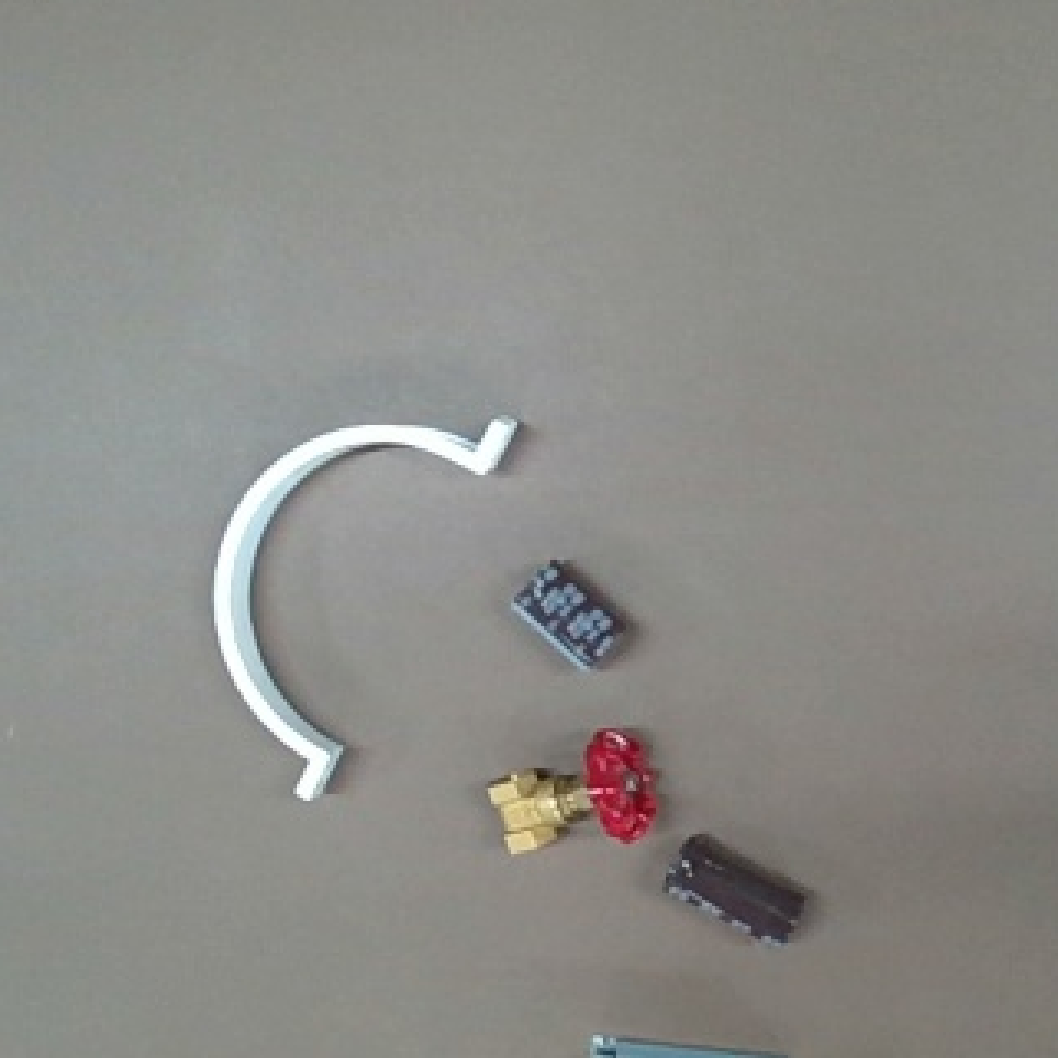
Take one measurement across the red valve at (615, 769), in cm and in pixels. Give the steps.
Real size ≈ 5.0 cm
Opposite edges: (601, 730), (640, 835)
Size in the image = √((640 − 601)² + (835 − 730)²) = 112 px
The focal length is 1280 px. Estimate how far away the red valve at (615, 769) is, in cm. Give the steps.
Distance from the camera = focal length × real size / size in the image = 1280 × 5.0 / 112 = 57.1 cm
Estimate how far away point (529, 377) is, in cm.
58.6
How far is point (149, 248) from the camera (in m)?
0.585
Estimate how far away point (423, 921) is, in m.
0.623
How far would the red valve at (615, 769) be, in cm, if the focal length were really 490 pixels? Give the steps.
Distance from the camera = focal length × real size / size in the image = 490 × 5.0 / 112 = 21.9 cm
